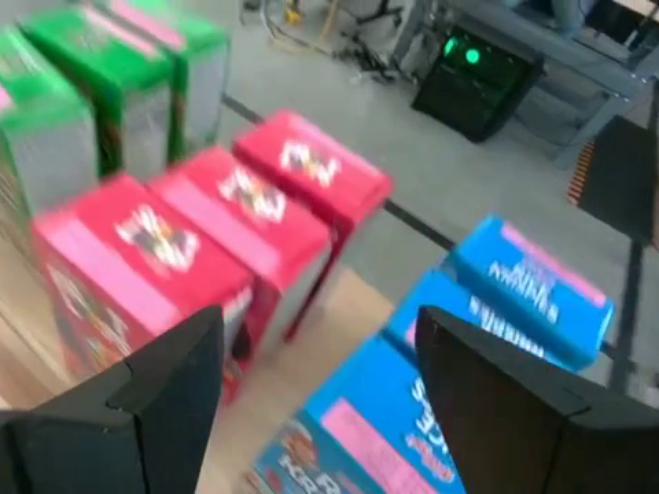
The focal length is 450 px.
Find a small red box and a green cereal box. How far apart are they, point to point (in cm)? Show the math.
Small red box: pixel (290, 151), depth ≈ 21.2 cm
Green cereal box: pixel (113, 62), depth ≈ 22.4 cm
Difference in the image plane ≈ 10.2 cm
Depth difference = 22.4 - 21.2 = 1.2 cm
Total distance = √(difference in the image plane² + depth difference²) = √(10.2² + 1.2²) = 10.3 cm
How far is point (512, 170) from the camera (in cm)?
228.1
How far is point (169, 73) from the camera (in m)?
0.247
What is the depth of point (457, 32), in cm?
223.6
